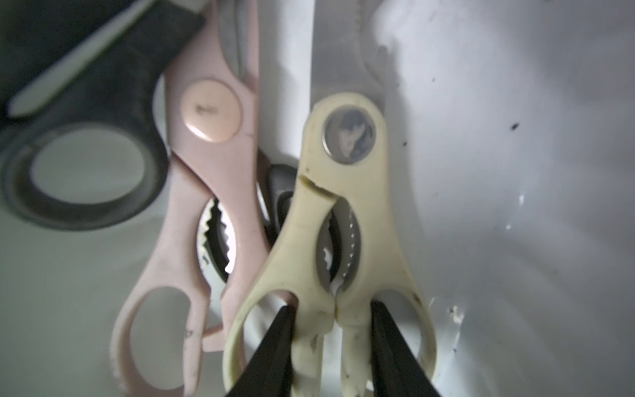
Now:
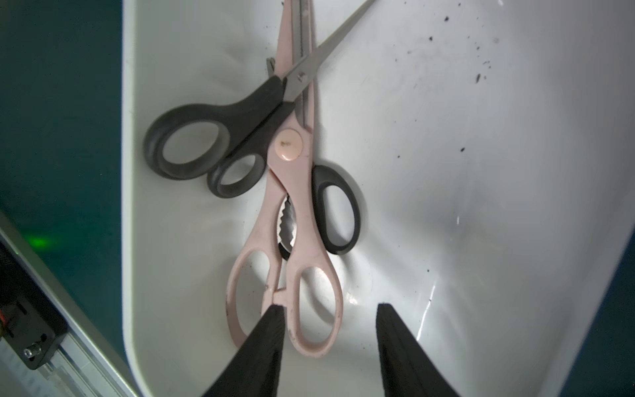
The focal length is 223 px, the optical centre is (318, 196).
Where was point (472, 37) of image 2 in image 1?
out of view
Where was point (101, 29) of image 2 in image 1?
out of view
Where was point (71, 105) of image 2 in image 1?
out of view
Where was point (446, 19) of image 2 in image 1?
out of view
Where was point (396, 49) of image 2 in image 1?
out of view
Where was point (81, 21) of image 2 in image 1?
out of view
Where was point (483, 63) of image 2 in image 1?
out of view
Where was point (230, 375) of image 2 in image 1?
on the gripper
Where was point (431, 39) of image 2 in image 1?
out of view
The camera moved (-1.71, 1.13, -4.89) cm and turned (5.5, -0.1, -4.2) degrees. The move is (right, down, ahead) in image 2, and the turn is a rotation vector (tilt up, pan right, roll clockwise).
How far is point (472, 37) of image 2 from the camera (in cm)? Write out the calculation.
Match in image 1: out of view, so can't triangulate
Estimated depth: about 11.2 cm
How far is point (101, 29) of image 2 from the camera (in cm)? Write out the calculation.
Match in image 1: out of view, so can't triangulate
Estimated depth: about 16.5 cm
